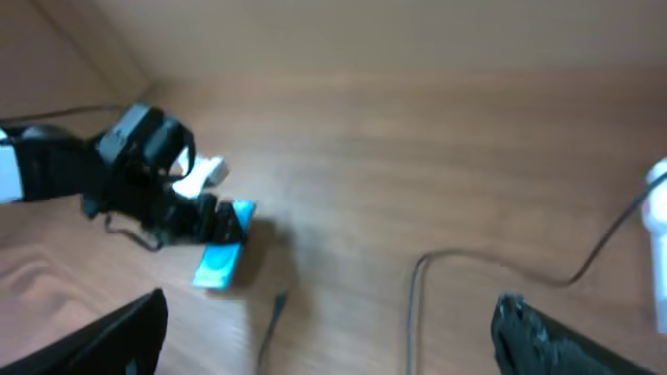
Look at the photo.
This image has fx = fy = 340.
- Quick one: the surface at (367,32) nearer the lens than the surface at (552,183)? Answer yes or no.
= No.
- Along the viewing direction, how far away is the surface at (140,310) in centimetres?
= 8.1
- Compared with the surface at (476,265), is the surface at (410,30) farther from the camera? Answer yes or no.
= Yes.
